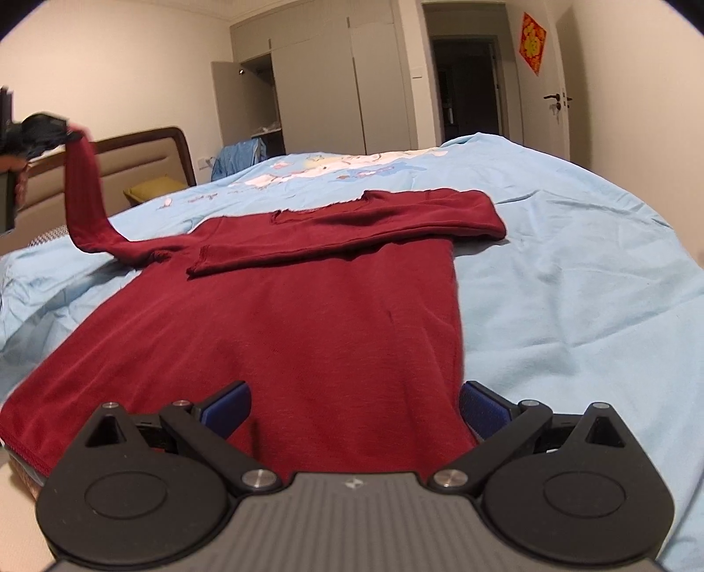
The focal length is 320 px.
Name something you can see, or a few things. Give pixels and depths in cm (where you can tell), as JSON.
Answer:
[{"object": "light blue bedcover", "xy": [572, 273], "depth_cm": 24.2}, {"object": "dark red long-sleeved shirt", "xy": [299, 325], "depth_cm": 23.5}, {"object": "dark doorway", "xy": [466, 83], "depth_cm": 352.3}, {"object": "red ornament", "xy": [534, 44]}]

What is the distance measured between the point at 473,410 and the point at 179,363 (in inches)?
7.70

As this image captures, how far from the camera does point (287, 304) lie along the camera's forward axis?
0.865 ft

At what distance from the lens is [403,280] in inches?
9.85

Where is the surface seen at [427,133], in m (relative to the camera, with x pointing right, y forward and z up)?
(0.628, 2.644, 1.541)

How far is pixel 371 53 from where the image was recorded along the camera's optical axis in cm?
233.8

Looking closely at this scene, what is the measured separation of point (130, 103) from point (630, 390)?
9.530 feet

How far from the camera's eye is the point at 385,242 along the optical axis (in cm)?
32.9

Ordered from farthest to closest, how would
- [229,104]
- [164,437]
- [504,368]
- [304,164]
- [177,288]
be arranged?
[229,104]
[304,164]
[177,288]
[504,368]
[164,437]

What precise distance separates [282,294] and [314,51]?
323.8 cm

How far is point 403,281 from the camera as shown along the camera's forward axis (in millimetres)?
250

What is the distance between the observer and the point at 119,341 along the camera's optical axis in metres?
0.231

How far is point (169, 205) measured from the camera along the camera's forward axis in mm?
1110

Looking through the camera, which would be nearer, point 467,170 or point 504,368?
point 504,368

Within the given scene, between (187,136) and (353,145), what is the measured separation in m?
1.544

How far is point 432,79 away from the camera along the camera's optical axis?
7.776 ft

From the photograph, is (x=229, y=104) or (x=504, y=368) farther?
(x=229, y=104)

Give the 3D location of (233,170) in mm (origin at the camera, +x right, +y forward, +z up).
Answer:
(-1128, 2657, 1213)
